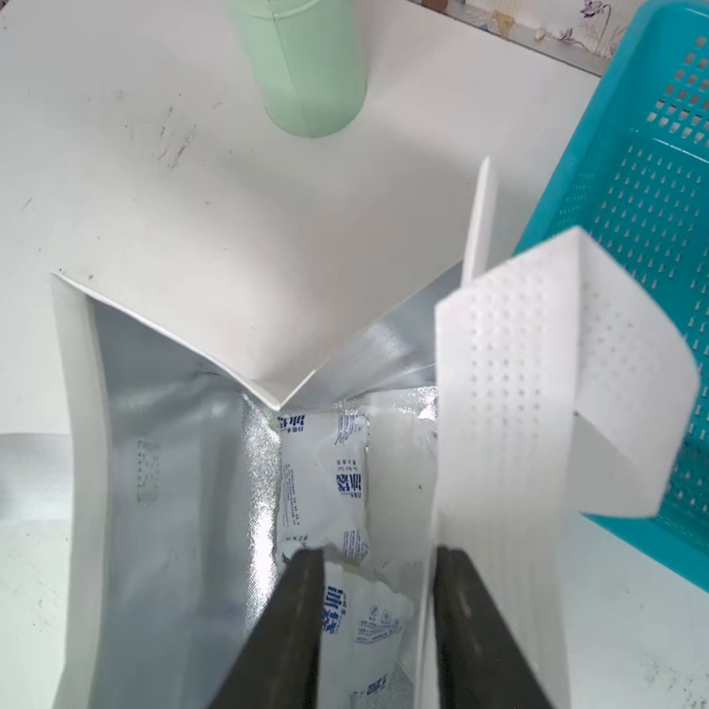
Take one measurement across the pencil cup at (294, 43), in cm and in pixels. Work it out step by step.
Physical span ≈ 9.2 cm
Opposite edges: (247, 55), (357, 27)
Apparent span = √((357 − 247)² + (55 − 27)²) = 114 px
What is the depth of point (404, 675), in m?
0.326
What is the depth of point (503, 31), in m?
0.514
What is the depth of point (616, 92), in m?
0.352
